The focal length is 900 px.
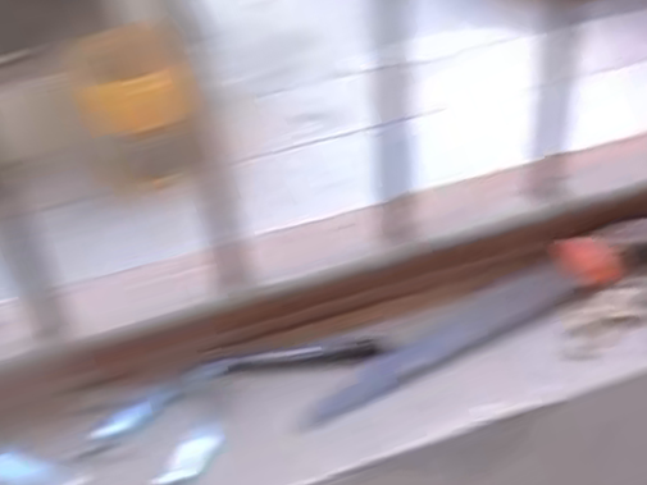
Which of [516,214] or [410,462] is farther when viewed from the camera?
[410,462]

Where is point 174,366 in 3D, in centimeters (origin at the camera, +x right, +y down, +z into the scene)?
(-10.3, 8.6, 63.2)

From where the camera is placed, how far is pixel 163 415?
2.066ft

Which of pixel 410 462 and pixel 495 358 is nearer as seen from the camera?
pixel 495 358

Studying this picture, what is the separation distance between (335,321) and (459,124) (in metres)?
0.176

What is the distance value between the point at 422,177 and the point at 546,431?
2.708 feet

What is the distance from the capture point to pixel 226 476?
1.973 feet

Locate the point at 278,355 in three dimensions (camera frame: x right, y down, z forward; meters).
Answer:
(-0.032, 0.080, 0.642)

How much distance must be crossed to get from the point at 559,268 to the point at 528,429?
0.758 m

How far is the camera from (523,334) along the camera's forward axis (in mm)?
656

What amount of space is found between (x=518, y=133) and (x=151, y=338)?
309 mm

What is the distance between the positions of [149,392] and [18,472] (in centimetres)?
9.7

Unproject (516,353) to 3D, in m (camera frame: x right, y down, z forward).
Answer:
(0.141, 0.081, 0.647)

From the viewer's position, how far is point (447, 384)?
2.097ft

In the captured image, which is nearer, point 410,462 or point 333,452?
point 333,452

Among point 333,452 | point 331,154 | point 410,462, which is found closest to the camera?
point 333,452

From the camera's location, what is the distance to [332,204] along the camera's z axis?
2.238ft

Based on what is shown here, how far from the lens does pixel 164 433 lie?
621 millimetres

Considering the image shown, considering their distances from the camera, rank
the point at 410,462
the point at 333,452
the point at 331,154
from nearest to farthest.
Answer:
the point at 333,452 < the point at 331,154 < the point at 410,462

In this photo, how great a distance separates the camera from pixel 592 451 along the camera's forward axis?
1380 millimetres

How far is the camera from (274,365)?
0.639m

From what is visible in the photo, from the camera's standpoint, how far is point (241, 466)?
60.4 cm

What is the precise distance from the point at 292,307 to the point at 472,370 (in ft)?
0.448
